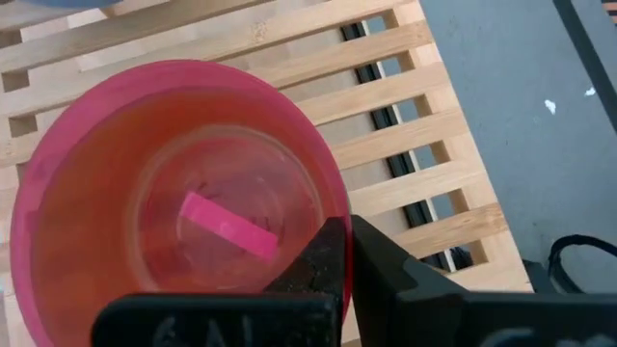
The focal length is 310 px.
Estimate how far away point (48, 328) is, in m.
0.103
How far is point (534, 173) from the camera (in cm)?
115.6
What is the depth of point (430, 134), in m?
0.164
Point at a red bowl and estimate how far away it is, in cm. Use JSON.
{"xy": [183, 129], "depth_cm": 13.2}
